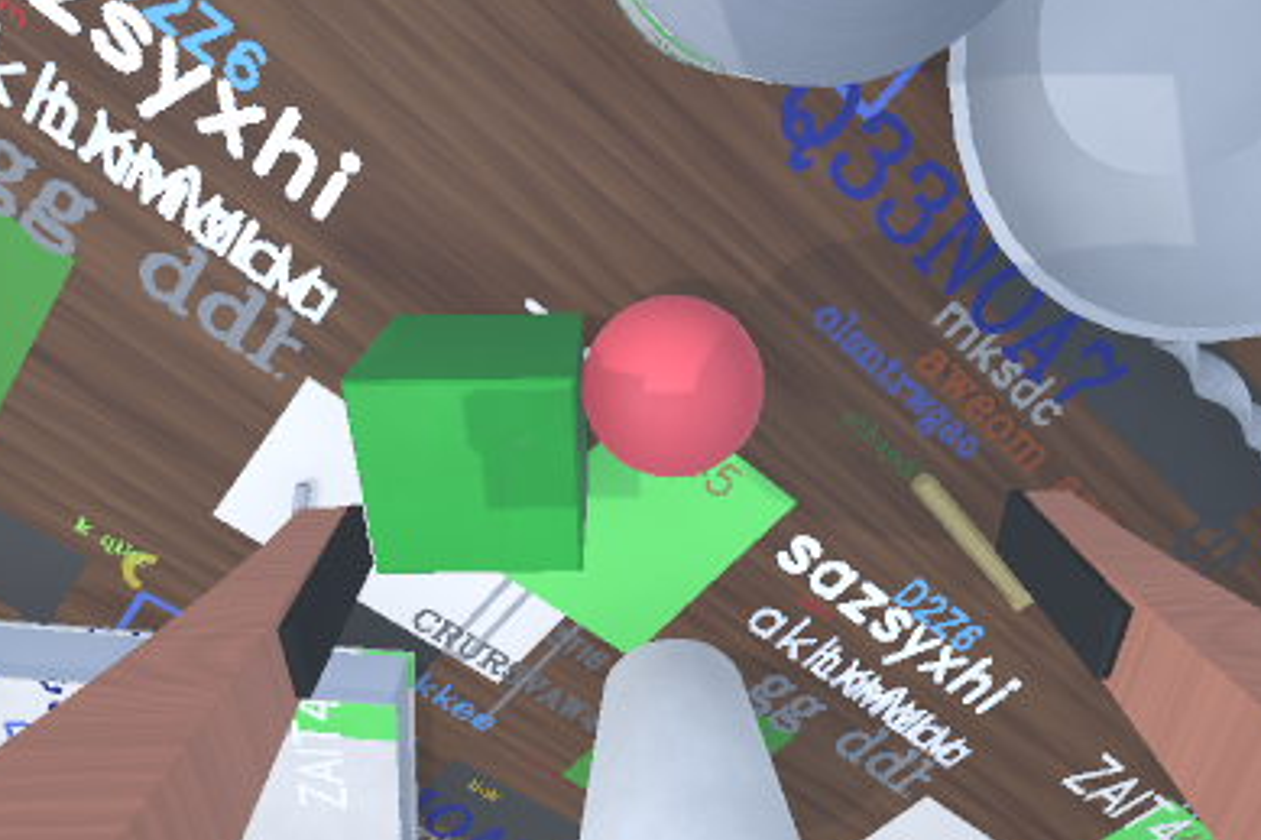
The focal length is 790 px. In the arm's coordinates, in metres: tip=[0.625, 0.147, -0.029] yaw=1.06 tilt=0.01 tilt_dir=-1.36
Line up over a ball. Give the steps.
Ball: at (672, 387)
Where the gripper would land: (665, 387)
Offset right in the picture: about 0.002 m
Offset up in the picture: about 0.001 m
Picture right, in the arm's axes = (cos(yaw), sin(yaw)) = (cos(1.06), sin(1.06)) = (0.489, 0.872)
Picture up, in the arm's axes = (-sin(yaw), cos(yaw)) = (-0.872, 0.489)
Move = offset right * picture right + offset up * picture up = 0.002 * (0.489, 0.872) + 0.001 * (-0.872, 0.489) = (0.000, 0.002) m
New position = tip + move = (0.625, 0.147) + (0.000, 0.002) = (0.625, 0.149) m
Distance to move = sqrt(0.000^2 + 0.002^2) = 0.002 m
Lined up already (within 0.02 m)? 0.002 < 0.02, so yes
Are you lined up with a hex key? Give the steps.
Hex key: at (970, 540)
Where the gripper would land: (665, 387)
Offset right in the picture: about 0.090 m
Offset up in the picture: about -0.063 m
Picture right, in the arm's axes = (cos(yaw), sin(yaw)) = (cos(1.06), sin(1.06)) = (0.489, 0.872)
Picture up, in the arm's axes = (-sin(yaw), cos(yaw)) = (-0.872, 0.489)
Move = offset right * picture right + offset up * picture up = 0.090 * (0.489, 0.872) + (-0.063) * (-0.872, 0.489) = (0.099, 0.048) m
New position = tip + move = (0.625, 0.147) + (0.099, 0.048) = (0.724, 0.195) m
Distance to move = sqrt(0.099^2 + 0.048^2) = 0.110 m
Lined up (within 0.02 m)? 0.110 >= 0.02, so no
